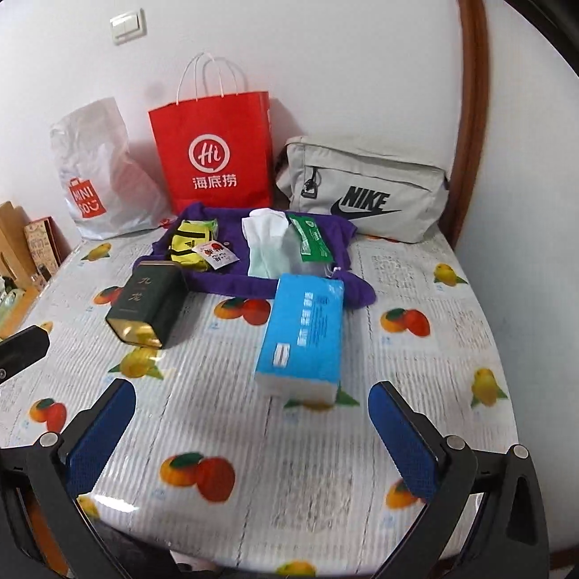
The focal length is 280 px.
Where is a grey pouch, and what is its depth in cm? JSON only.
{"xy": [363, 192], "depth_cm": 46.2}
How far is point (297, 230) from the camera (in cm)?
44.8
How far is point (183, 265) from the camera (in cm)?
43.7
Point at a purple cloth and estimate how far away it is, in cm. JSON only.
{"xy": [229, 279], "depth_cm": 40.8}
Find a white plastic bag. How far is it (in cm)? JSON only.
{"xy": [95, 178], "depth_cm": 45.2}
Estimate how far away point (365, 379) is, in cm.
31.3
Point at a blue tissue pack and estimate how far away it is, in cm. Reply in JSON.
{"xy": [303, 330], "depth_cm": 30.2}
